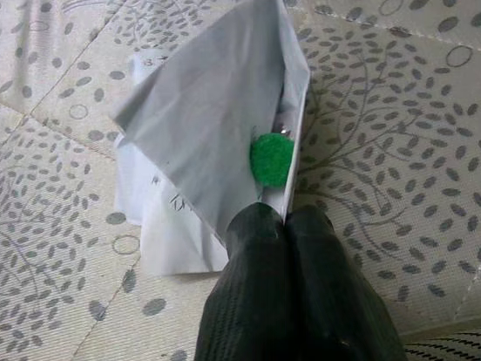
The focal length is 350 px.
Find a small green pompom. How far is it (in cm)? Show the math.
Pixel: (272, 159)
Endpoints: (271, 132), (271, 188)
Span in pixels = 188 - 132 = 56 px
True span: about 2.0 cm
Distance from the camera = focal length * true span / span in pixels = 350 * 2.0 / 56 = 12.5 cm
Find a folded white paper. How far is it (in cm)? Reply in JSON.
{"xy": [199, 147], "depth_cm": 11.3}
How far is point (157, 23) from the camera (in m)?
0.18
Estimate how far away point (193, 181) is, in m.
0.12
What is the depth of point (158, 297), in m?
0.13
